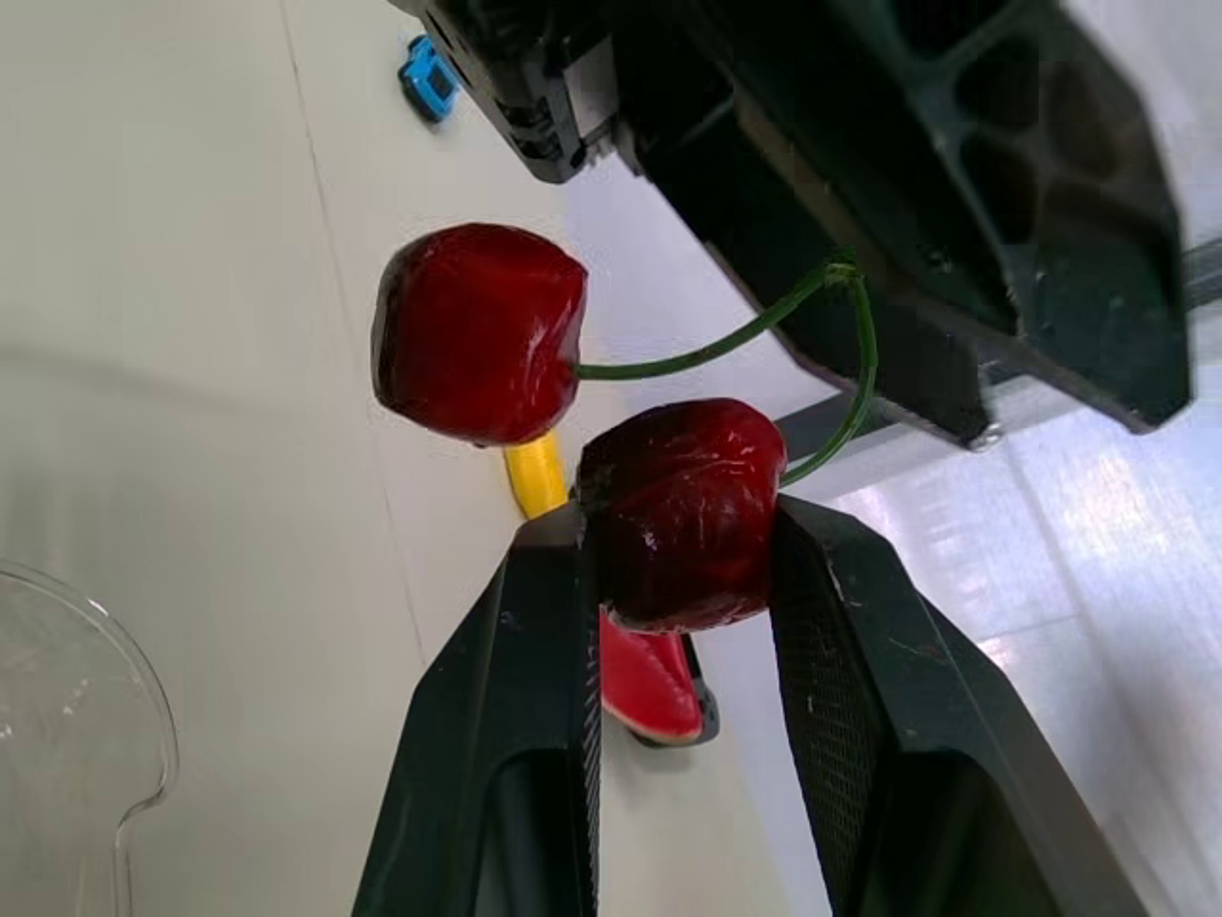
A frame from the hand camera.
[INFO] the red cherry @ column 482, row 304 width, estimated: 3 cm.
